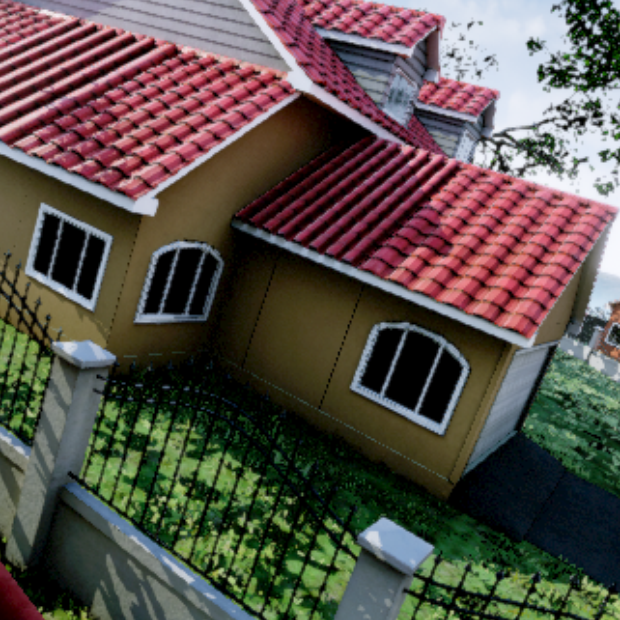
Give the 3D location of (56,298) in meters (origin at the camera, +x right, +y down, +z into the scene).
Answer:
(-4.71, -0.20, 11.77)

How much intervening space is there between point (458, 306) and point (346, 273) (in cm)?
223

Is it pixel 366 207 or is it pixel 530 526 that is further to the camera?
pixel 366 207

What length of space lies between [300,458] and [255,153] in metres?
6.08

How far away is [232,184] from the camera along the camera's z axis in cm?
1230

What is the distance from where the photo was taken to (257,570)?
23.9ft

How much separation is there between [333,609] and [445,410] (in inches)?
189

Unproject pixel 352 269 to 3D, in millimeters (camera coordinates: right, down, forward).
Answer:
(798, -730, 11325)

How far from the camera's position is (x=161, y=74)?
13.2 metres

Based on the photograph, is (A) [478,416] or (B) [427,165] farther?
(B) [427,165]

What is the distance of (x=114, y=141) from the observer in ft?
37.3

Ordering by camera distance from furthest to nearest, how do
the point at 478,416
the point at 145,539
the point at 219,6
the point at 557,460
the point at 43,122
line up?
the point at 557,460, the point at 219,6, the point at 43,122, the point at 478,416, the point at 145,539

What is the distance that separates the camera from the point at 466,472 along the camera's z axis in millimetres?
11538

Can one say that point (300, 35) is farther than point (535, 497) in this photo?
Yes

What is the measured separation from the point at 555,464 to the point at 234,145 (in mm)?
10610

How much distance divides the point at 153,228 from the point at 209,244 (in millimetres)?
1574

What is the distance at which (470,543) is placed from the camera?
380 inches

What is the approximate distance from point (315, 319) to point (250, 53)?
5.79m

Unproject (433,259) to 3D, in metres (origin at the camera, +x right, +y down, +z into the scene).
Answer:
(2.29, -0.91, 11.30)

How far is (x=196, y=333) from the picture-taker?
13.1 metres

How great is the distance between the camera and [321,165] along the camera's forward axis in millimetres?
14082

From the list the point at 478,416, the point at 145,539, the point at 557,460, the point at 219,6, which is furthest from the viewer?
the point at 557,460

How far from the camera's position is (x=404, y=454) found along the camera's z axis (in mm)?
11319
